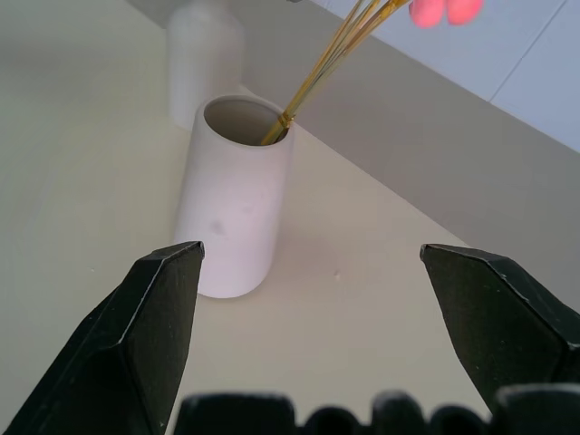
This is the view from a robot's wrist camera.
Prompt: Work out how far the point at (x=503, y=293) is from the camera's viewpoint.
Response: 70mm, roughly.

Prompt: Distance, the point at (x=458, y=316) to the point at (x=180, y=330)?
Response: Close to 65mm.

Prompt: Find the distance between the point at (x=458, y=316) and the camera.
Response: Depth: 85mm.

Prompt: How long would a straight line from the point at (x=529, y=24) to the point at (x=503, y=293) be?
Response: Best guess: 703mm.

